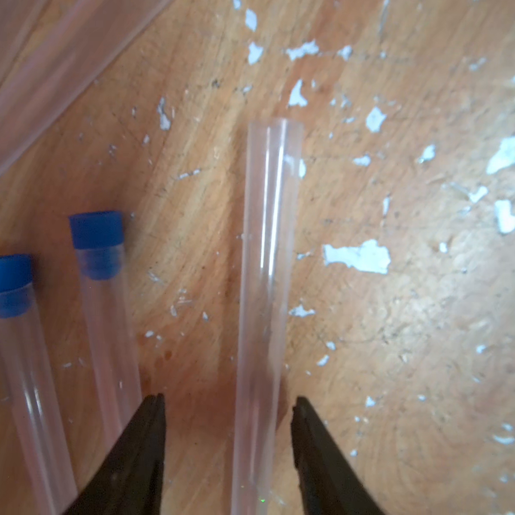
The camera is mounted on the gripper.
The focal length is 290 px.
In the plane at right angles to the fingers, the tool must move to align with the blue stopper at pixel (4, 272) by 8.0 cm left and 3.5 cm up.
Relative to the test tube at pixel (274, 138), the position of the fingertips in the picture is lower.
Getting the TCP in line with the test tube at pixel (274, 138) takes 1.3 cm right and 7.6 cm up.
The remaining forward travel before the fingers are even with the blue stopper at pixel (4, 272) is 2.5 cm.
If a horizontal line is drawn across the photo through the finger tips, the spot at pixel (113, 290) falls above it.
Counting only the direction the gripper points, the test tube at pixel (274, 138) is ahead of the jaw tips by 3.0 cm.
